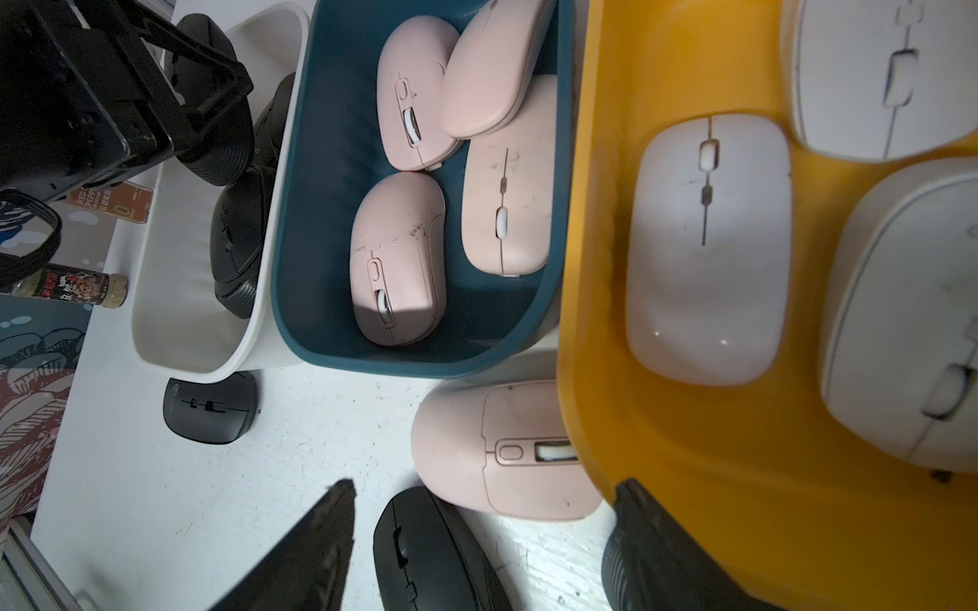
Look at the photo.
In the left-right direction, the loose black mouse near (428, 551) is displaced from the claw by 30 millimeters to the left.
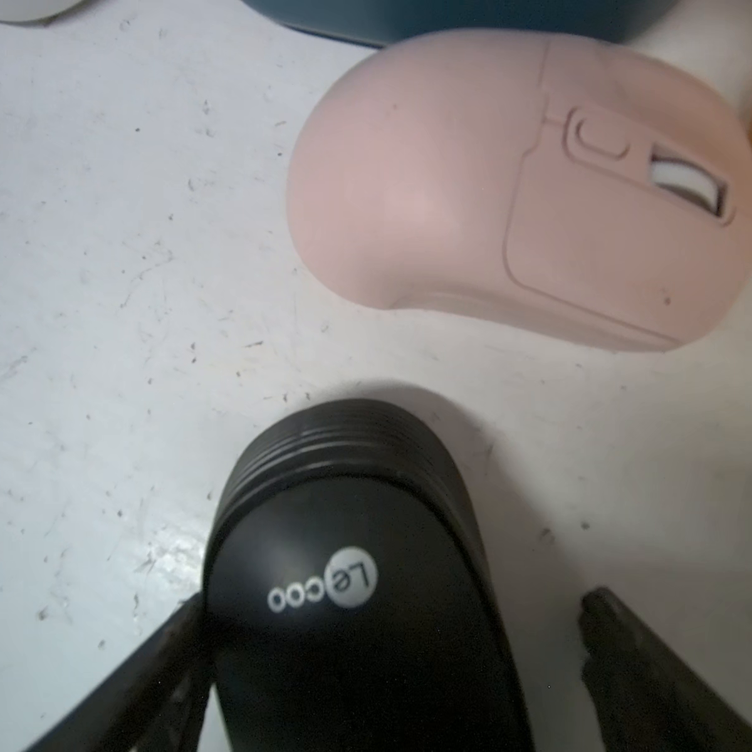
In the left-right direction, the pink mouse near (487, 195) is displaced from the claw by 15 millimeters to the right.
